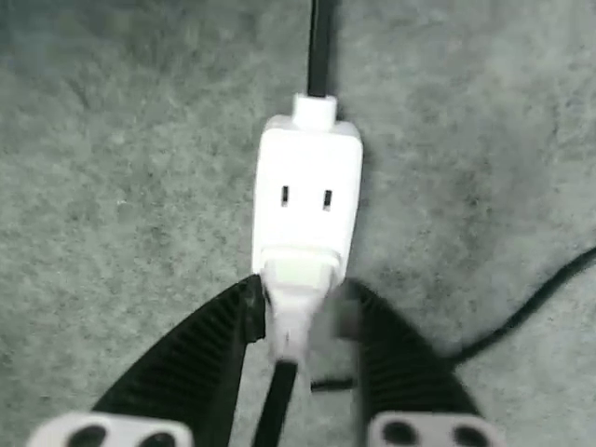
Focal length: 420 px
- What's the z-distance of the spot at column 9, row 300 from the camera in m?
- About 0.160 m from the camera.
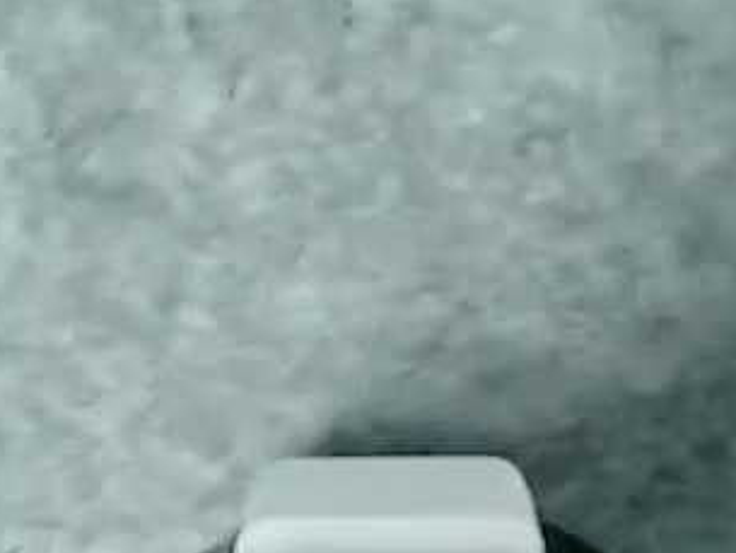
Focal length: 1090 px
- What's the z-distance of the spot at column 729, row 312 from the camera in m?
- About 0.118 m from the camera.
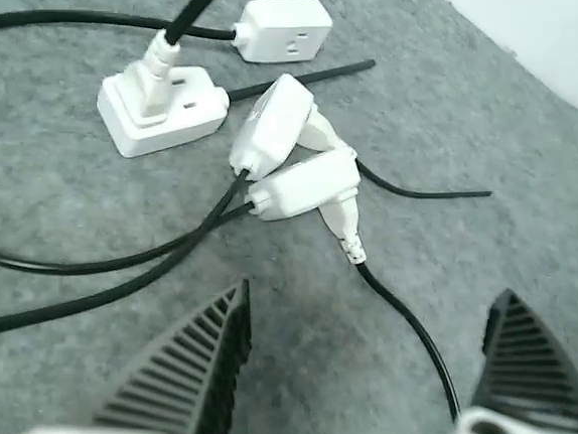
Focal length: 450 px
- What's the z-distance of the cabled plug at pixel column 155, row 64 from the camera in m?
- About 0.163 m from the camera.
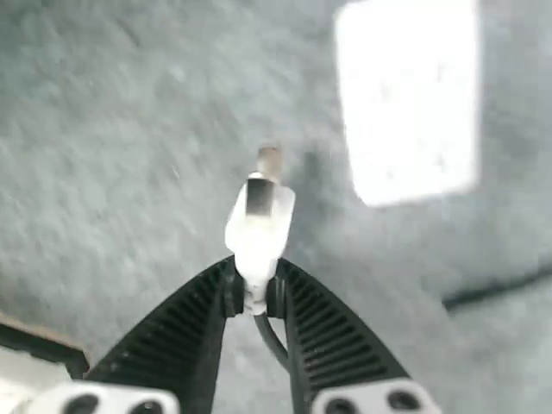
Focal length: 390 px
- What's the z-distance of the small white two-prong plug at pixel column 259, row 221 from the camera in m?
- About 0.108 m from the camera.
